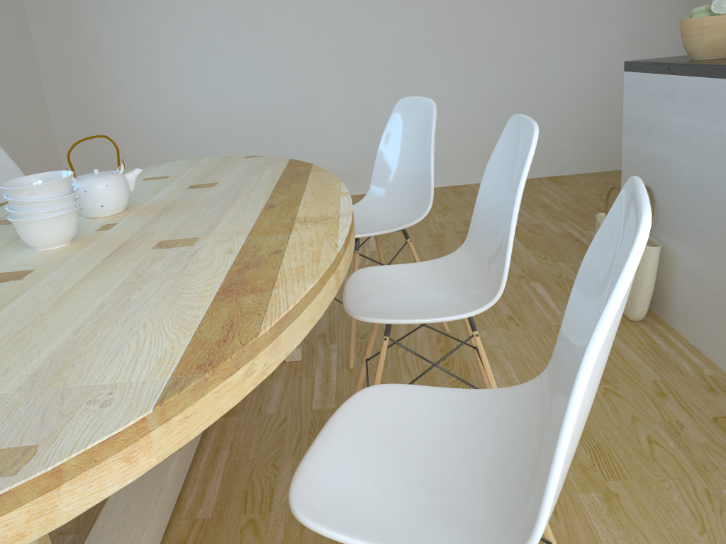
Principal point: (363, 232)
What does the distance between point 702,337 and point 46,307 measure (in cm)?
201

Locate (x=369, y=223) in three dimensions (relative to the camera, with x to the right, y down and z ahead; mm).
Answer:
(23, -35, 2426)

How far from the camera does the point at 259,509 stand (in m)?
1.59

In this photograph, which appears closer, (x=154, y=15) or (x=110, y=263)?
(x=110, y=263)

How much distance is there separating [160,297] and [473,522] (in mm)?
599

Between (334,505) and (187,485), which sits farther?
(187,485)

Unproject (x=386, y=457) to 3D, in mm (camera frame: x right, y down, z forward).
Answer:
(38, 367, 1021)

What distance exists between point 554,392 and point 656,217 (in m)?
1.60

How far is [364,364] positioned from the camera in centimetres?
190

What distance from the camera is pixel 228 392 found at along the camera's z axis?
31.8 inches

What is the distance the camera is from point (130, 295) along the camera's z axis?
1070 mm

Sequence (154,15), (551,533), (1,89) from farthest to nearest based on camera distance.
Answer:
(154,15)
(1,89)
(551,533)

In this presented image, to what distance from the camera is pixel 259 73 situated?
4.67 m

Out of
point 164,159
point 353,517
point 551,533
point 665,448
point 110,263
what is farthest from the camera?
point 164,159

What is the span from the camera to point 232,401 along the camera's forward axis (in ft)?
2.68

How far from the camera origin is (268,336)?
886 mm

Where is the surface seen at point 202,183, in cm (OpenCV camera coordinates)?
(-51, -16, 201)

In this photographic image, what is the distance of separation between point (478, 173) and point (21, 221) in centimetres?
395

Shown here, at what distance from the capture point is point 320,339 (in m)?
2.50

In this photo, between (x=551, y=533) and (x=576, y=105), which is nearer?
(x=551, y=533)

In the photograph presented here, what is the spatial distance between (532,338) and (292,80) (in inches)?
119

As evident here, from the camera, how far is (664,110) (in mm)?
2237
